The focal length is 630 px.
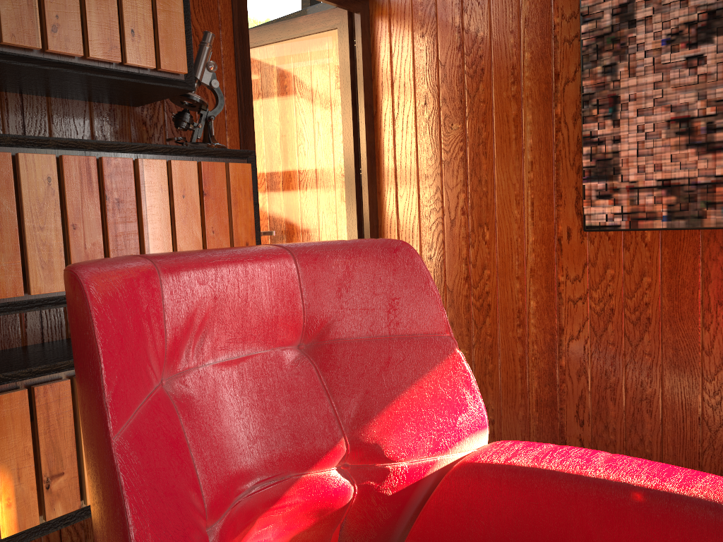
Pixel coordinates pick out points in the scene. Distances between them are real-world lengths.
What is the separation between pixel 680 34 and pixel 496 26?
0.67 m

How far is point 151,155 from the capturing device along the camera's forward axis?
1622 mm

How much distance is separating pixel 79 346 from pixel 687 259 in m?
1.91

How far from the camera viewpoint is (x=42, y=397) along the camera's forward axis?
1400 millimetres

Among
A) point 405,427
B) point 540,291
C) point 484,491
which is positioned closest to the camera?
point 484,491

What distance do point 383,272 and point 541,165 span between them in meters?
1.48

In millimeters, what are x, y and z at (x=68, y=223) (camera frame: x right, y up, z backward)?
(-673, 109, -1435)

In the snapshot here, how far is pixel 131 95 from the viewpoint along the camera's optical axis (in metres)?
1.73

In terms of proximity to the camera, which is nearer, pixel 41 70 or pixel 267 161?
pixel 41 70

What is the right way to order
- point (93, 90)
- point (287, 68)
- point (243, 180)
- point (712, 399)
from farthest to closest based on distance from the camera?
point (287, 68) > point (712, 399) > point (243, 180) > point (93, 90)

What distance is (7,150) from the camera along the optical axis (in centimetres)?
136

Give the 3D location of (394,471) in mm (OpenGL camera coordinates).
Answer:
(49, -298, -932)

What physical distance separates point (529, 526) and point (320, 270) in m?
0.47

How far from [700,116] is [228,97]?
1.51 meters

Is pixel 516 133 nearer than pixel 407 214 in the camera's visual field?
Yes

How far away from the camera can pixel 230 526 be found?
0.81 metres

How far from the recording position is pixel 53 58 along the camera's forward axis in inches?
56.3

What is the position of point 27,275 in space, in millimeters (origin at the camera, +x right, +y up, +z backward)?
(-734, -10, -1379)

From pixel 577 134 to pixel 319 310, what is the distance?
1558 mm

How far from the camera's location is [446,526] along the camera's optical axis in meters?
0.92

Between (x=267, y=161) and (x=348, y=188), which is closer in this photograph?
(x=348, y=188)

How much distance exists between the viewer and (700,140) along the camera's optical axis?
1.89m

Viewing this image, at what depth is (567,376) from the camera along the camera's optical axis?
2285 mm
